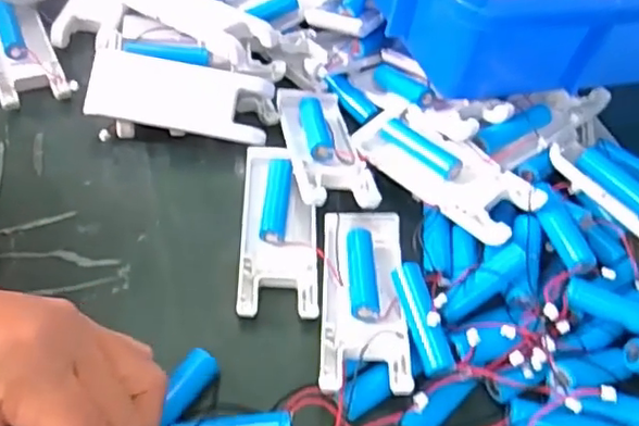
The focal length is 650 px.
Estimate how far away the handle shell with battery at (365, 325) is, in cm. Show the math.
Edge pixels: (338, 212), (335, 394)
True size ≈ 8.7 cm
Size in pixels = √((338 - 335)² + (394 - 212)²) = 182 px
Depth = focal length × true size / size in pixels = 650 × 8.7 / 182 = 31.1 cm
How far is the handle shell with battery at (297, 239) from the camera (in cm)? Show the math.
Edge pixels: (254, 147), (252, 318)
True size ≈ 9.0 cm
Size in pixels = √((254 - 252)² + (318 - 147)²) = 171 px
Depth = focal length × true size / size in pixels = 650 × 9.0 / 171 = 34.2 cm
